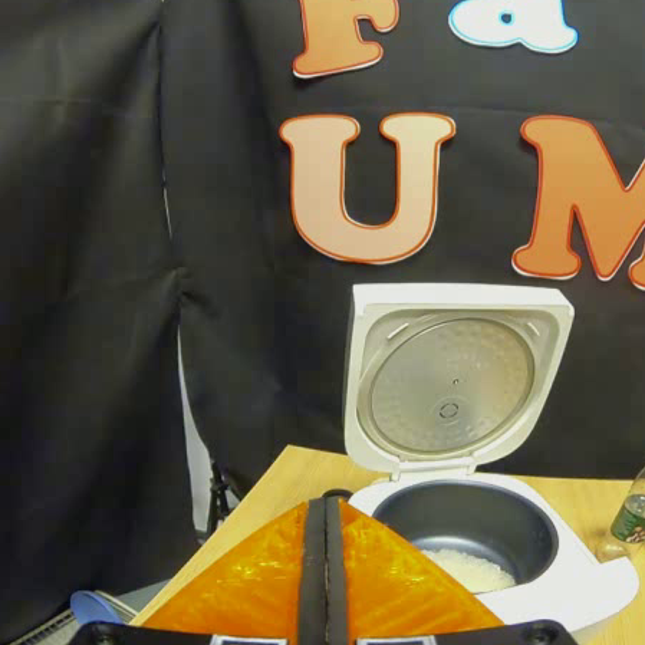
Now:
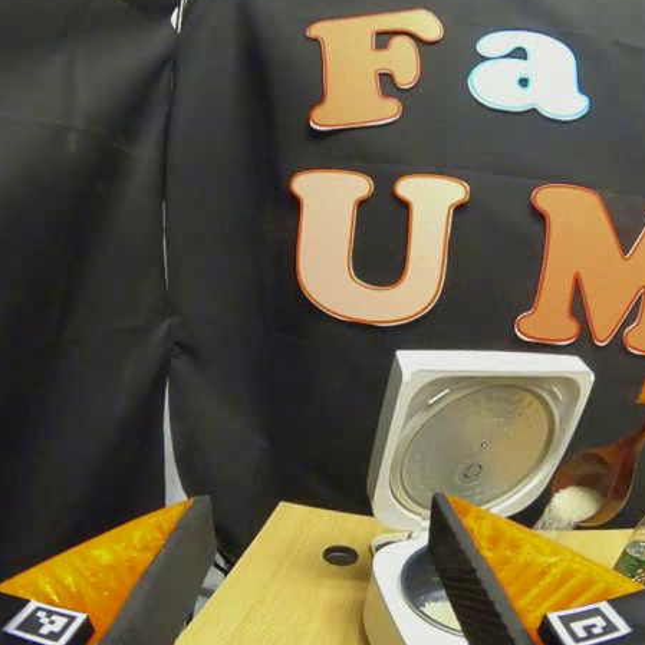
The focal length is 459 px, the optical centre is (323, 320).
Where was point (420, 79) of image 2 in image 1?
[399, 22]
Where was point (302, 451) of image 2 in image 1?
[309, 393]
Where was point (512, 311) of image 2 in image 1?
[508, 245]
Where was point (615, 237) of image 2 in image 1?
[613, 169]
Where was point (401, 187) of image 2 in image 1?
[387, 126]
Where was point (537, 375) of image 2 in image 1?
[507, 308]
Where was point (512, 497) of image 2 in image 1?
[495, 440]
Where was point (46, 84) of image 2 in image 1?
[29, 65]
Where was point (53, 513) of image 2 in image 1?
[72, 463]
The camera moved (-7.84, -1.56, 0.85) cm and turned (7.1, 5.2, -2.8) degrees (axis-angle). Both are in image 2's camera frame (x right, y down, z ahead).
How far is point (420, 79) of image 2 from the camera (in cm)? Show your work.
Match in image 1: (399, 22)
Lens distortion: too large to triangulate
Depth by eye ≈ 73.8 cm
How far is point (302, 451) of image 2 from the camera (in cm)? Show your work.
Match in image 1: (309, 393)
Lens distortion: too large to triangulate
Depth by eye ≈ 94.9 cm
